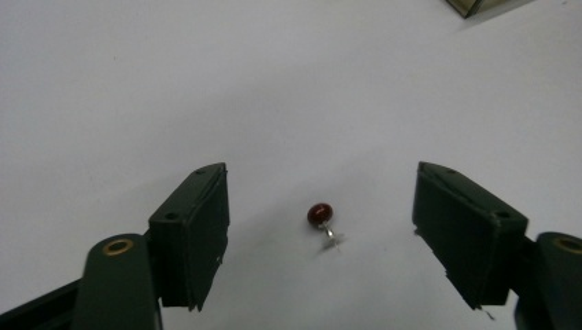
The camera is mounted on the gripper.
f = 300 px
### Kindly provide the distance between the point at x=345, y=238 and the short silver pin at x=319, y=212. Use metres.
0.016

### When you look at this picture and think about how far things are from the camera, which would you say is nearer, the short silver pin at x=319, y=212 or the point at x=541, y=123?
short silver pin at x=319, y=212

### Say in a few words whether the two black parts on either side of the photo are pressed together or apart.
Apart, with a gap

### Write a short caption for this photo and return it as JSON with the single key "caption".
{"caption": "A small item with a reddish-brown round head and a silvery stem lies on a white surface between two black gripper jaws."}

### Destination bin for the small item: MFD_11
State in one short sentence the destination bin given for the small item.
The small item should go in bin MFD_11.

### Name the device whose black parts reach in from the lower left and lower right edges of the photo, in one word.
Gripper

